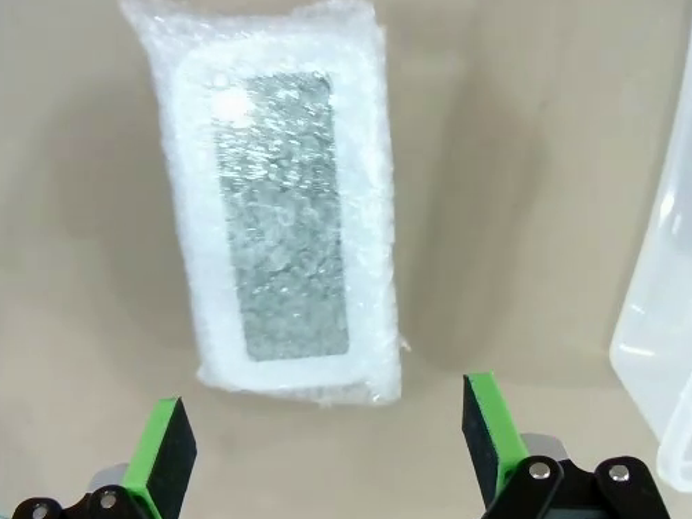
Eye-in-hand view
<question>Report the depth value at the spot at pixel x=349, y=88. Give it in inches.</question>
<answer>That's 6.2 in.</answer>
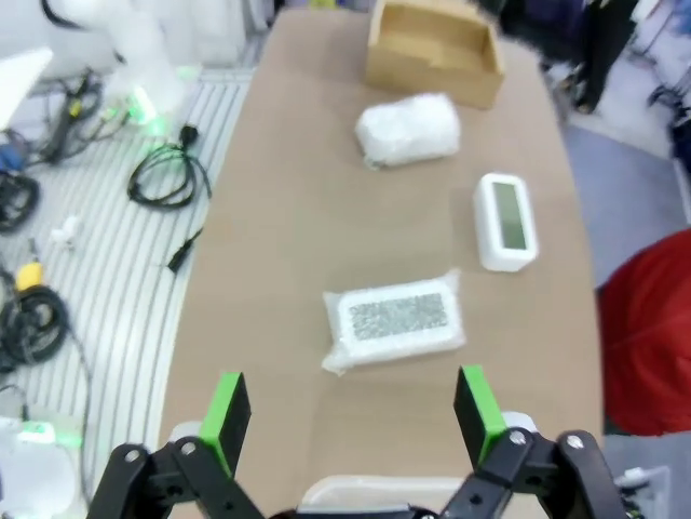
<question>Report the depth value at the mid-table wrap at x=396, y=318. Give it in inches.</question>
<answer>That's 17.3 in.</answer>
